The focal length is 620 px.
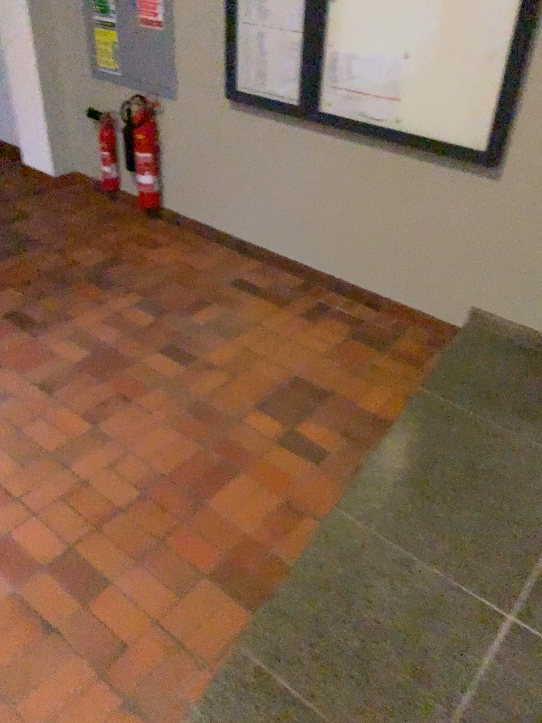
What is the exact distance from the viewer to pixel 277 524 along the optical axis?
6.87ft

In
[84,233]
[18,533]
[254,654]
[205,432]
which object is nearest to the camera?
[254,654]

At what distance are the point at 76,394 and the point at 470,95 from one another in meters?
2.05

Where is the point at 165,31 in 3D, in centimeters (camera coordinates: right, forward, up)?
(-59, 344, 186)

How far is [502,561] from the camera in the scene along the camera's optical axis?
71.4 inches

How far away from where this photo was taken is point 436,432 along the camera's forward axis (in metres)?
2.27

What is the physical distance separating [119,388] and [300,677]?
58.5 inches

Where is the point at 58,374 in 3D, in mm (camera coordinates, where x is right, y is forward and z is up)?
(-934, 2708, -58)

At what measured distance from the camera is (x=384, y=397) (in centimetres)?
264

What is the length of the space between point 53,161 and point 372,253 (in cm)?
256

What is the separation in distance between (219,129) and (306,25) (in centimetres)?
82

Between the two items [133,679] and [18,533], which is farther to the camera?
[18,533]

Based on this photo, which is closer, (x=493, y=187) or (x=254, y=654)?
(x=254, y=654)

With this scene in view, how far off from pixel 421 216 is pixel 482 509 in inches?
58.3

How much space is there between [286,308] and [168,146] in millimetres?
1399

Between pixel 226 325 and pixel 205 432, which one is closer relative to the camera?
pixel 205 432

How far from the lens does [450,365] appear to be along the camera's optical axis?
261 cm

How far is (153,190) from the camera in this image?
3916 mm

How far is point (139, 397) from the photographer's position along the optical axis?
8.52 feet

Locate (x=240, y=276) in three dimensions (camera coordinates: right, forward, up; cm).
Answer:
(-17, 346, 48)

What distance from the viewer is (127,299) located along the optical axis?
10.6 feet

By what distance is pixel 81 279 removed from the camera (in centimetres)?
339

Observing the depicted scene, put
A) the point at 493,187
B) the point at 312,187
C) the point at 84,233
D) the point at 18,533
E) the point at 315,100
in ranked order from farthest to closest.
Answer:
the point at 84,233 > the point at 312,187 > the point at 315,100 > the point at 493,187 > the point at 18,533
